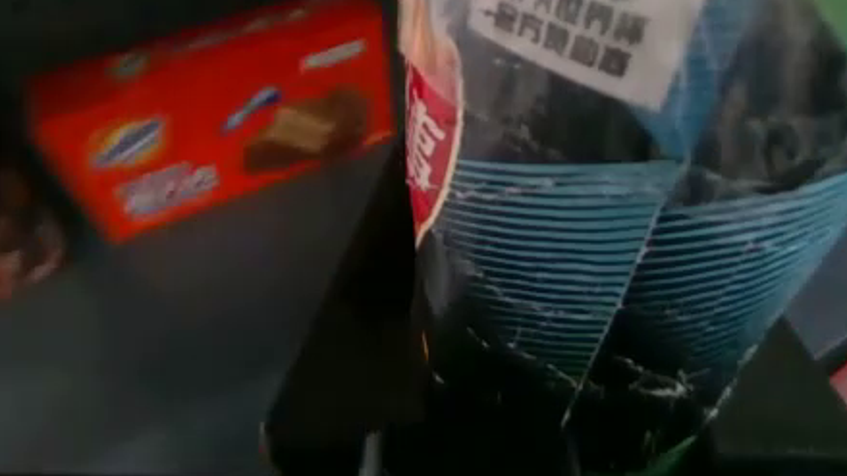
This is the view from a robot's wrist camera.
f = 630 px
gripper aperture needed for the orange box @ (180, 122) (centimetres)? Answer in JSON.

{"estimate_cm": 10.2}

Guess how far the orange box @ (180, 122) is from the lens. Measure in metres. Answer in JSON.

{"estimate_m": 0.329}

